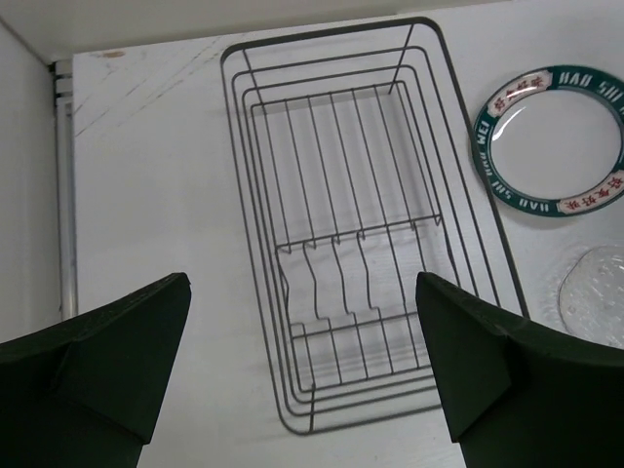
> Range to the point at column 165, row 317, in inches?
5 inches
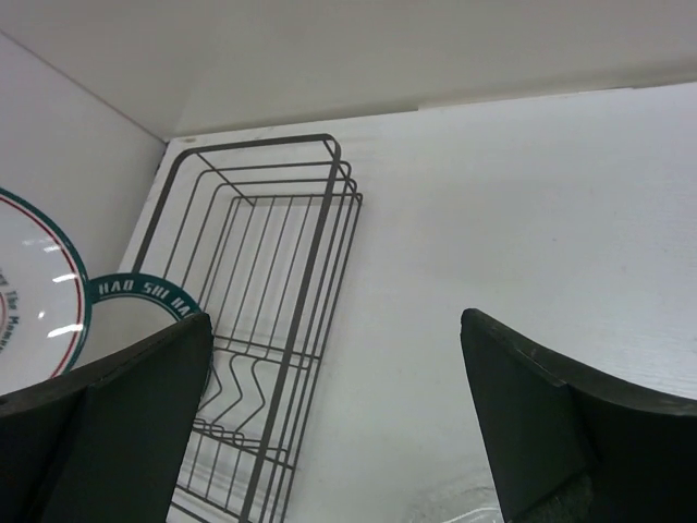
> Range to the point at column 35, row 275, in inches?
14 inches
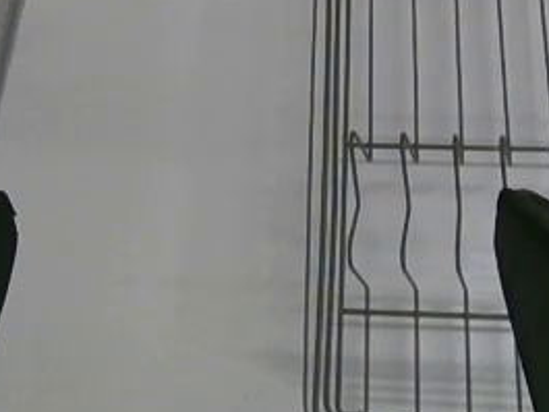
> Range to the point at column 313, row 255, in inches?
21 inches
